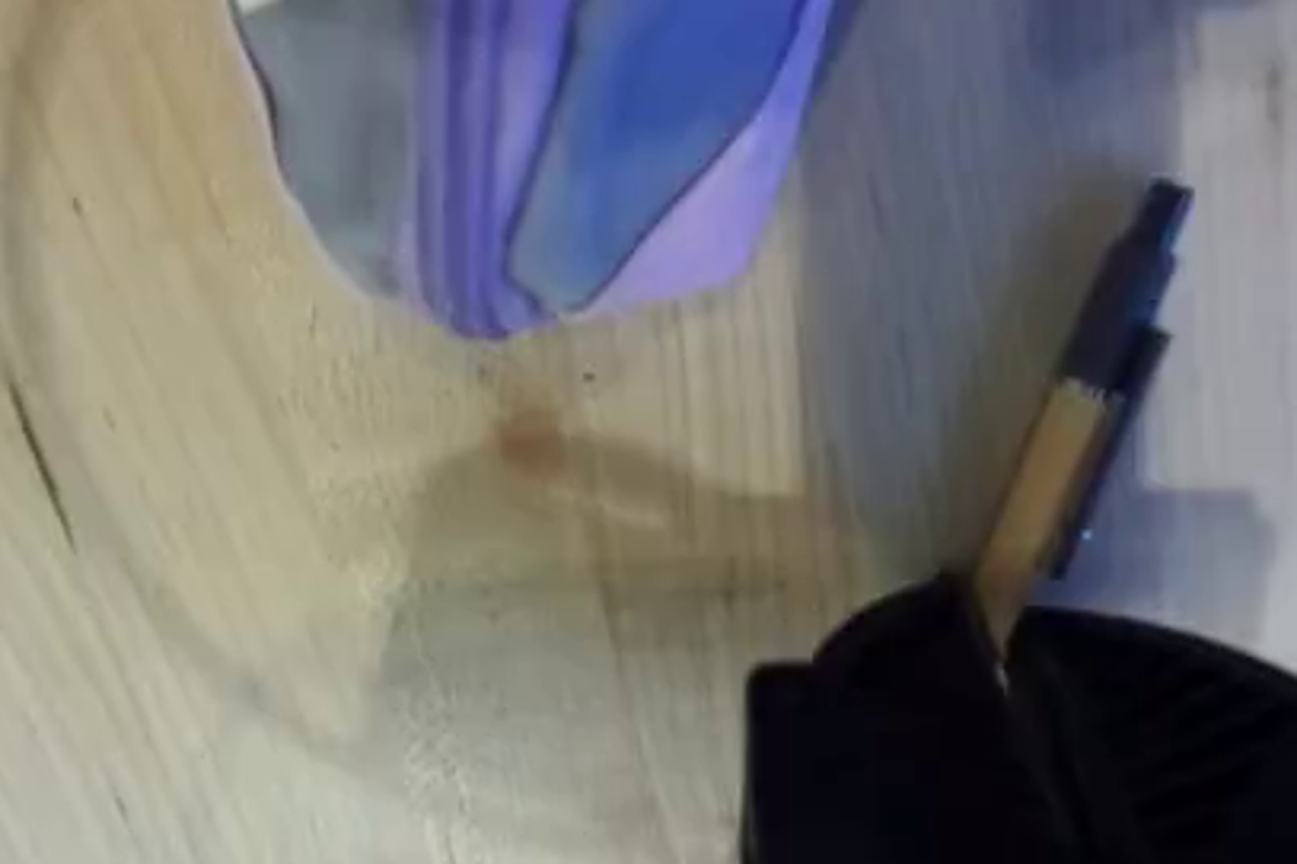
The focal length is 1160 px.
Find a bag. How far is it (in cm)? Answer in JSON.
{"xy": [533, 116], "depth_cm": 10.3}
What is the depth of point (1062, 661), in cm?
17.1
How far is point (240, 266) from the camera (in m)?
0.190
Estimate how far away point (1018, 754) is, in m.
0.153
